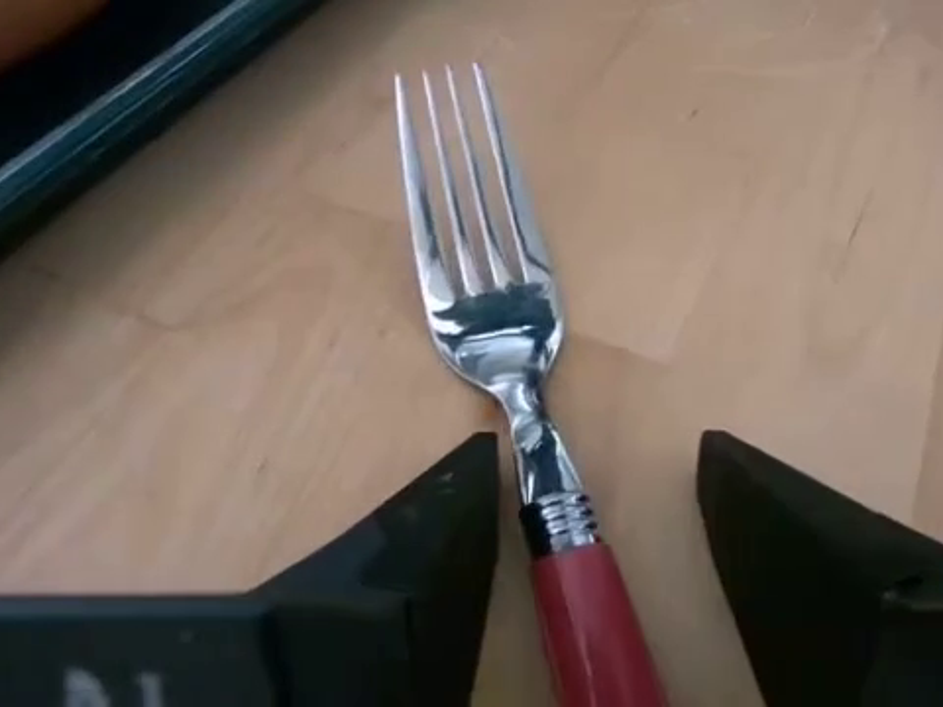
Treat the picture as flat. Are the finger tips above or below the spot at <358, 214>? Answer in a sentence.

The finger tips appear below the spot at <358, 214> in the picture.

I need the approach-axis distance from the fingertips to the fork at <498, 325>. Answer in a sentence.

Along the tool axis, the fork at <498, 325> sits beyond the tool tip by 1.7cm.

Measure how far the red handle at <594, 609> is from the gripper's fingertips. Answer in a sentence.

The gap between the jaw tips and the red handle at <594, 609> is about 2.6cm.

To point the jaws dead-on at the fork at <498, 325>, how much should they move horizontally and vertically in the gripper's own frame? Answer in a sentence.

Lining the jaws up with the fork at <498, 325> requires a translation of 1.8cm left and 2.1cm up.

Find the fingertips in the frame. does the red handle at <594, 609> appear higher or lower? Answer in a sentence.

In the frame, the red handle at <594, 609> appears lower than the fingertips.

